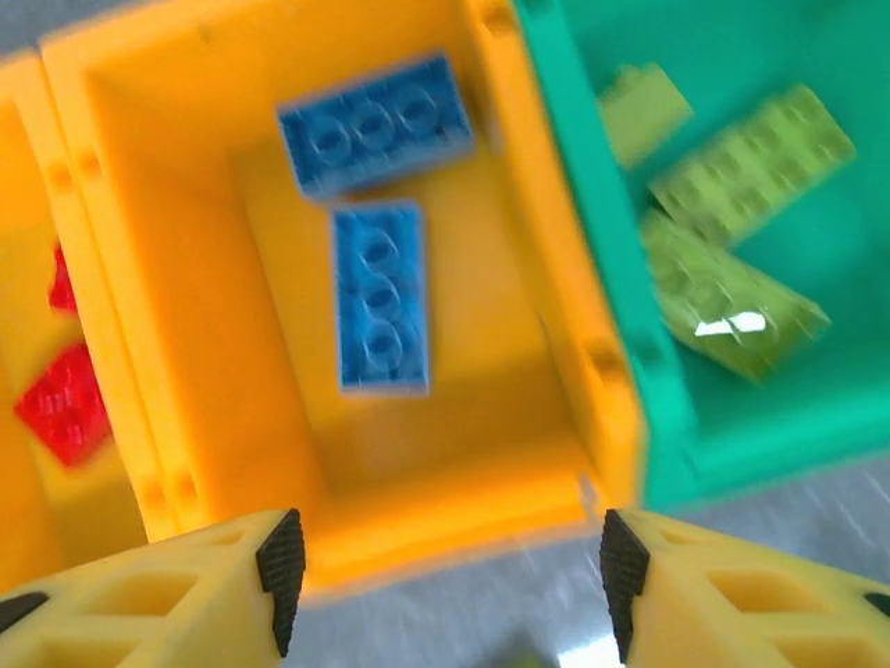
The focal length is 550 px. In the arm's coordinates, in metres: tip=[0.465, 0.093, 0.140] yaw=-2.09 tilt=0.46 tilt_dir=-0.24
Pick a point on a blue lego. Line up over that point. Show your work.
Blue lego: at (384, 128)
Spot straight below the gripper: (493, 417)
Gap right in the picture ≈ -0.036 m
Gap up in the picture ≈ 0.104 m
Picture right, in the arm's axes = (cos(yaw), sin(yaw)) = (cos(-2.09), sin(-2.09)) = (-0.496, -0.868)
Picture up, in the arm's axes = (-sin(yaw), cos(yaw)) = (0.868, -0.496)
Move = gap right × picture right + gap up × picture up = -0.036 × (-0.496, -0.868) + 0.104 × (0.868, -0.496) = (0.108, -0.020) m
Goal = tip + move = (0.465, 0.093) + (0.108, -0.020) = (0.573, 0.073) m
Distance to move = √(0.108² + (-0.020)²) = 0.110 m
Lined up before the move (within 0.02 m)? 0.110 ≥ 0.02, so no
